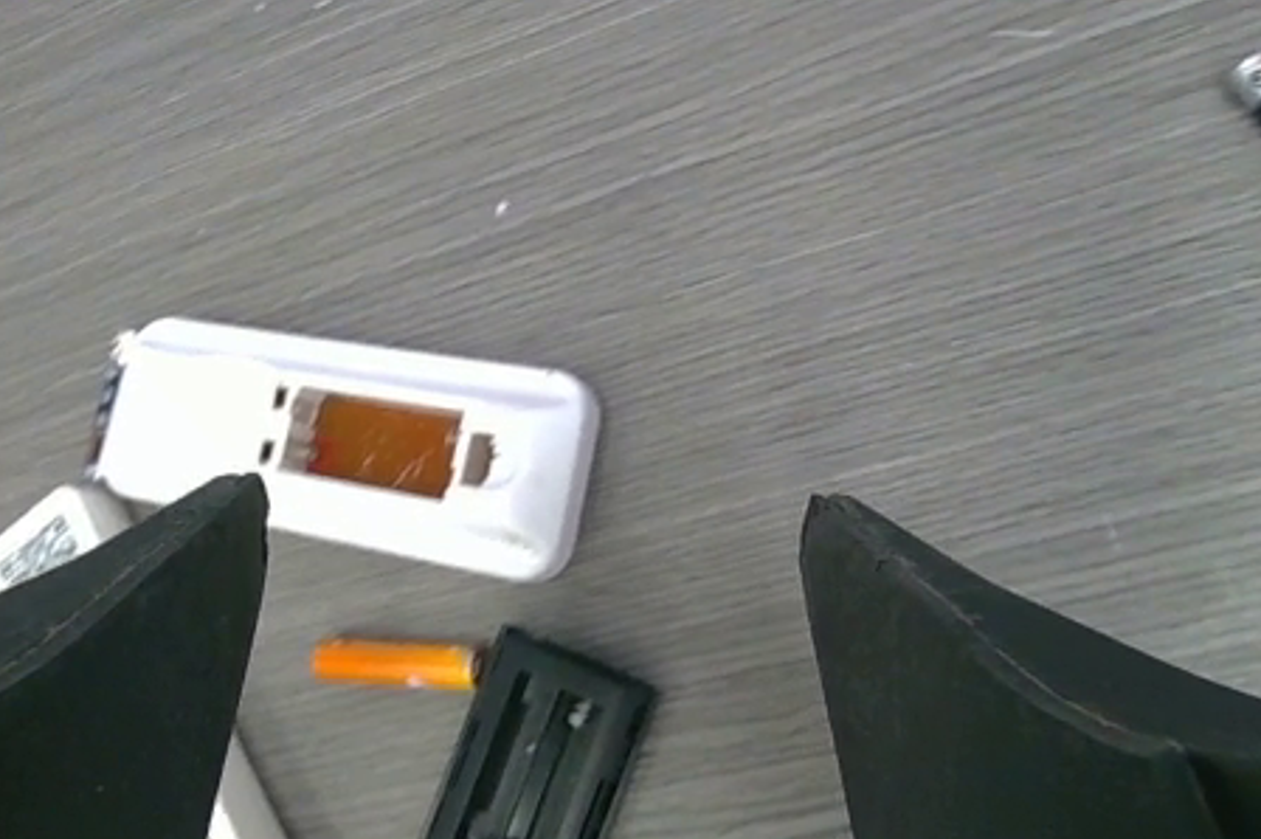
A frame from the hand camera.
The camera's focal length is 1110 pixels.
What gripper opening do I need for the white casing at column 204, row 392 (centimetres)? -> ~4.7 centimetres
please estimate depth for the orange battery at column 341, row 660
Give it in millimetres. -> ~262 millimetres
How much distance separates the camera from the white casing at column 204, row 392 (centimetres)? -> ~28.0 centimetres
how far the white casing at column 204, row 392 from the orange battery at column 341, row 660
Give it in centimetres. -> ~7.6 centimetres
